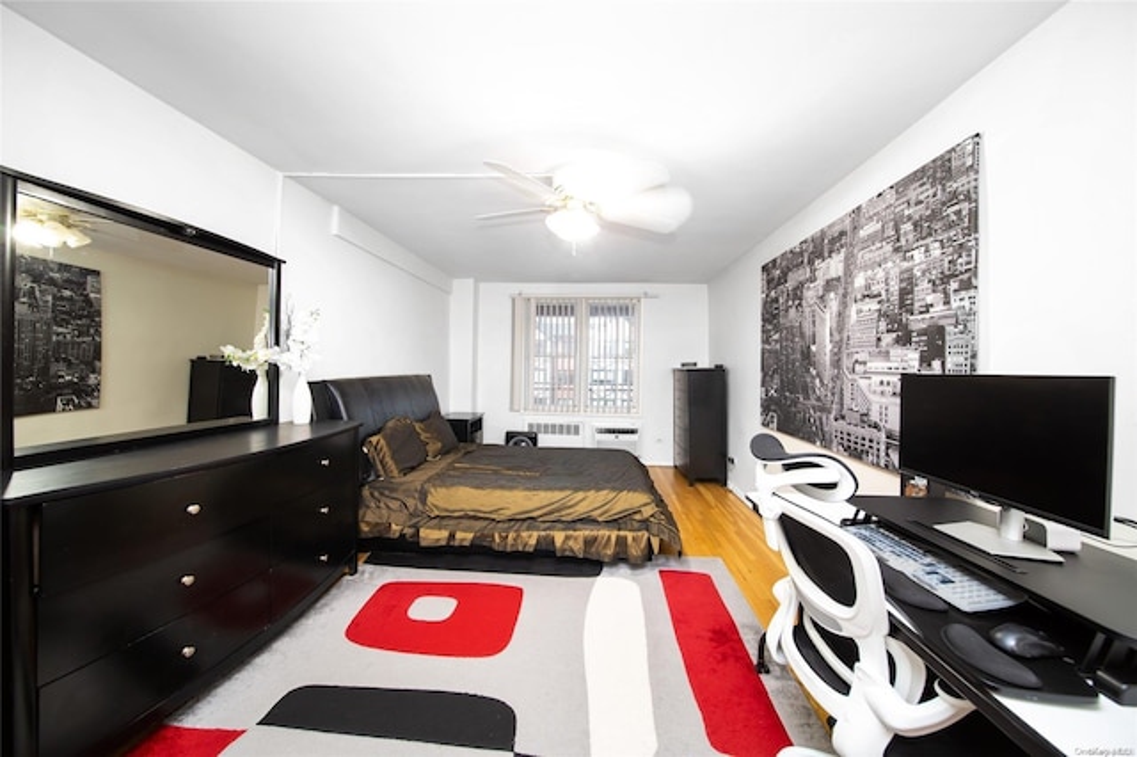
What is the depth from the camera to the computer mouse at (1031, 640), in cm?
83.7
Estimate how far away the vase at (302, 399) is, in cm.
240.2
